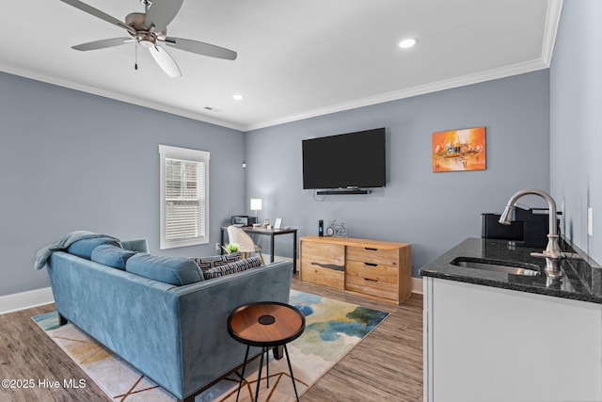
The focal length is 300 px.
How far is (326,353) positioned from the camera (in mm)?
2336

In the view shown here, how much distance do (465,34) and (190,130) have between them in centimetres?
404

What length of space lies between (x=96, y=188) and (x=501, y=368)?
14.6 feet

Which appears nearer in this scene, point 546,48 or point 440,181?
point 546,48

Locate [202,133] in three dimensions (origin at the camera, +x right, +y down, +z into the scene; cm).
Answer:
(-169, -117, 513)

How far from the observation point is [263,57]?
2984 millimetres

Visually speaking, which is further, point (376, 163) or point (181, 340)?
point (376, 163)

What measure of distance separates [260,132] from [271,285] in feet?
13.2

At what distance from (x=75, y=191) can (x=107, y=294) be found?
237 centimetres

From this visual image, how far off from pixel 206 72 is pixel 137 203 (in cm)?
216

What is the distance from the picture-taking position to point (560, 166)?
94.7 inches

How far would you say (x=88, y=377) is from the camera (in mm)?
2012

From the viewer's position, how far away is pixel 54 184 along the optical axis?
352cm

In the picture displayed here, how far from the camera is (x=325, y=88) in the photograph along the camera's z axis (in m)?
3.83

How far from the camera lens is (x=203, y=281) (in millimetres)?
1748

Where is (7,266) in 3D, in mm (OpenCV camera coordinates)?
(-3177, 714, 3229)

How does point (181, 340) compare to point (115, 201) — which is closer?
point (181, 340)

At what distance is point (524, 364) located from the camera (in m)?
1.07

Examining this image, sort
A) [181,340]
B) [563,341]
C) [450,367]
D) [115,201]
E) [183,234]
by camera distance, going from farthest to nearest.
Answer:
[183,234]
[115,201]
[181,340]
[450,367]
[563,341]

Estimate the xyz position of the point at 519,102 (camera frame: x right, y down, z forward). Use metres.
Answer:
(2.33, -1.05, 3.17)

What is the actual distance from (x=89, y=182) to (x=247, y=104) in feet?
7.66

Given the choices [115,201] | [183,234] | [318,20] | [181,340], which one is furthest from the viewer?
[183,234]

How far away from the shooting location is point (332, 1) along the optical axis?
2.13 m
